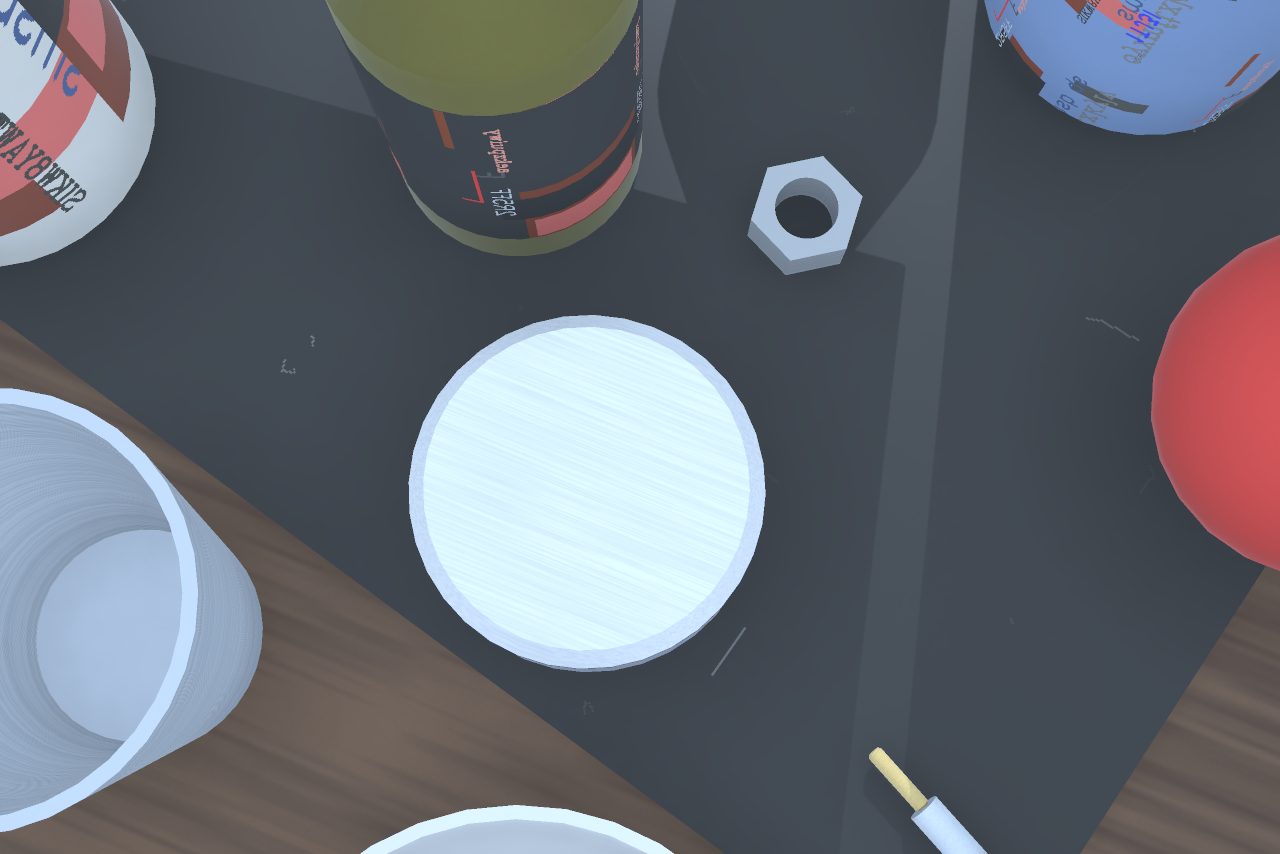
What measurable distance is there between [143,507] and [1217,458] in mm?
250

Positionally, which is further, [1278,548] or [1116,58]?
[1116,58]

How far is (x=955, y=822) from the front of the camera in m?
0.378

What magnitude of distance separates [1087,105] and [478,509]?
7.47 inches

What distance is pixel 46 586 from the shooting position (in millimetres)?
391

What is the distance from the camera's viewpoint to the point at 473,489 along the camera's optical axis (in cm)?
36.4

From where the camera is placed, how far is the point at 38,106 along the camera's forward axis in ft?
1.145

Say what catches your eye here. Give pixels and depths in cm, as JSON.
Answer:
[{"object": "can", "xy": [587, 492], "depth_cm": 36.4}, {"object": "plug", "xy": [928, 811], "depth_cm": 37.7}]

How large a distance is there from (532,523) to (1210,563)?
17.5 cm

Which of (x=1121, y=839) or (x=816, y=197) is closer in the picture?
(x=1121, y=839)

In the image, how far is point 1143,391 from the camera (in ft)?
1.327

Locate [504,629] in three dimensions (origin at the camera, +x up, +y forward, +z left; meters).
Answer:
(-0.047, 0.358, 0.031)

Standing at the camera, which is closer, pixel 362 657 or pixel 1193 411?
pixel 1193 411

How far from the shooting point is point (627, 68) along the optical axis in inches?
13.24

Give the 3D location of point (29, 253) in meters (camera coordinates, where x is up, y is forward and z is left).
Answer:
(0.045, 0.400, 0.158)

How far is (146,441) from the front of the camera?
15.92 inches

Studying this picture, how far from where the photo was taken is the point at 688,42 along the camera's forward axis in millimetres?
422

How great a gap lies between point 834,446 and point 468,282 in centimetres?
10.6
